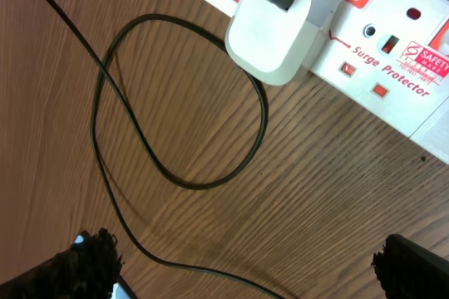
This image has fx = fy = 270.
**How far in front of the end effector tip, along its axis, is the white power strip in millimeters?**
73

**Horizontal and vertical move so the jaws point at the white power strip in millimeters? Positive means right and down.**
(86, -55)

